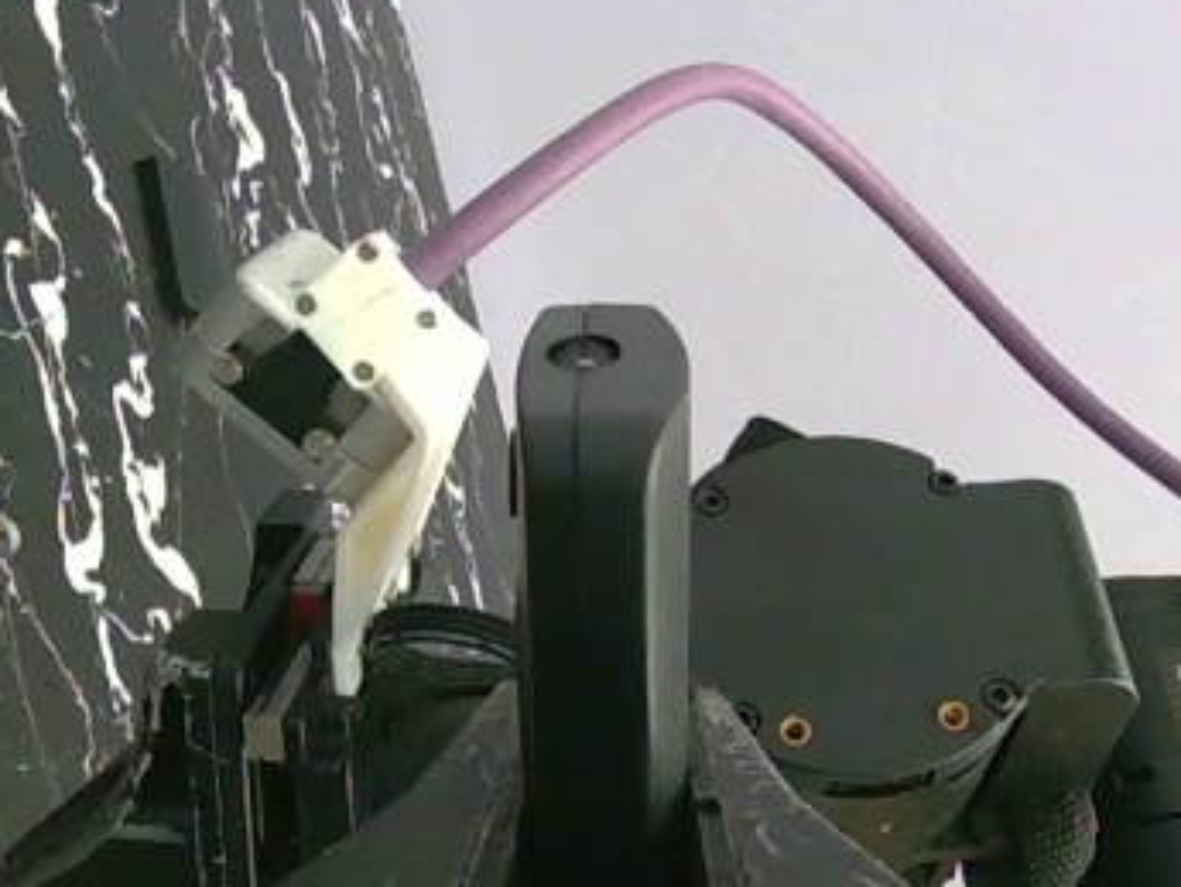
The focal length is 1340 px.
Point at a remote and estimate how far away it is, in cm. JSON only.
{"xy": [600, 498], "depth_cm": 9.1}
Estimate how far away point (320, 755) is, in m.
0.23
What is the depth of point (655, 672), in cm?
9.6
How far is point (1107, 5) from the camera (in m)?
0.78
